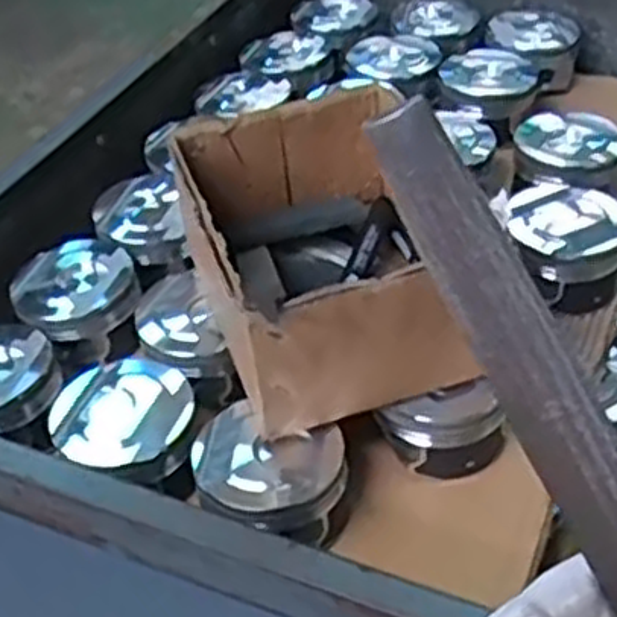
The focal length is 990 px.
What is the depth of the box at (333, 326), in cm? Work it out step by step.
Edge pixels: (275, 109), (365, 412)
Real size ≈ 19.1 cm
Apparent size = √((365 - 275)² + (412 - 109)²) = 316 px
Distance from the camera = focal length × real size / apparent size = 990 × 19.1 / 316 = 59.8 cm
